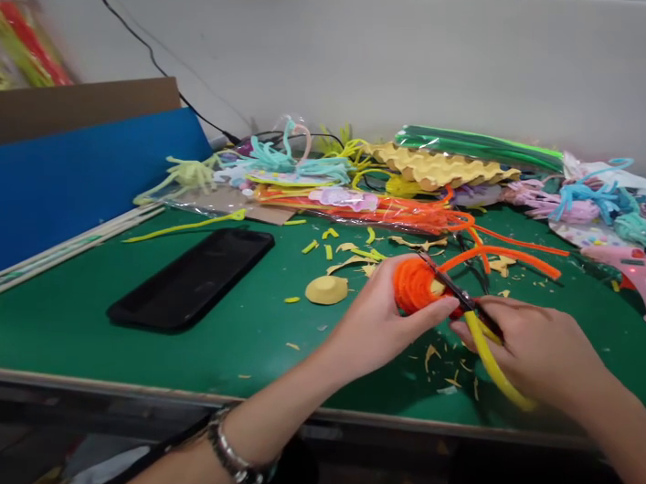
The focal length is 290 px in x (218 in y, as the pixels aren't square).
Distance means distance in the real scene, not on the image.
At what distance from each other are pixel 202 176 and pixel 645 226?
70.6cm

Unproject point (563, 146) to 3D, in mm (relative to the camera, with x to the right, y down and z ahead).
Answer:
(509, -269, 483)

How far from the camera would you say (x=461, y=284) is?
34.5 centimetres

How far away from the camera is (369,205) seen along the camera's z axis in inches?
17.30

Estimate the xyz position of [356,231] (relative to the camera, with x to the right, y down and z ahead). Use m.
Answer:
(0.051, -0.019, 0.431)

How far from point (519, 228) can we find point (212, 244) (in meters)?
0.447

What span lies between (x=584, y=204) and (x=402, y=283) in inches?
15.57

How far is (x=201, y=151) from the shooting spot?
594mm

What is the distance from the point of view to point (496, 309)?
212mm

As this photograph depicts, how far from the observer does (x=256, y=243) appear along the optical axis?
1.353 ft

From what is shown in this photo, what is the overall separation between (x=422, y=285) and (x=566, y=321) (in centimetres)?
11.8

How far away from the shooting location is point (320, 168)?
19.30 inches

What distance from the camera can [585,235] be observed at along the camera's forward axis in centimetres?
36.8

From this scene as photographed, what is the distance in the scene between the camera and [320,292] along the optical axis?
1.079 feet

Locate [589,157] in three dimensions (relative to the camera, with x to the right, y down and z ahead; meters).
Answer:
(0.571, -0.236, 0.474)

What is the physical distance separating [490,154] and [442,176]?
0.142 meters

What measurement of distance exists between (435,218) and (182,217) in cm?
36.8

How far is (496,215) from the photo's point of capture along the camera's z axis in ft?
1.458
